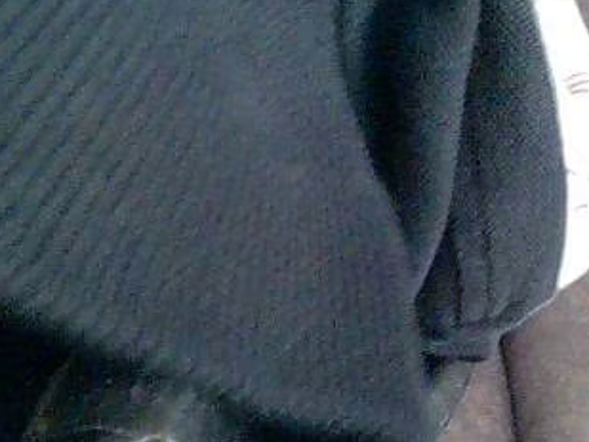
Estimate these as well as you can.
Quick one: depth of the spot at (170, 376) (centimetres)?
6.2 centimetres

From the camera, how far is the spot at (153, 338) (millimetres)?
61 millimetres

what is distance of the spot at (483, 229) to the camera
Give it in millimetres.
107 millimetres

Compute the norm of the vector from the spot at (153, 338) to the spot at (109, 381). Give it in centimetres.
0.5 centimetres

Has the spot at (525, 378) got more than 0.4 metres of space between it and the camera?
Yes

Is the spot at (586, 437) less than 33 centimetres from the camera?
No

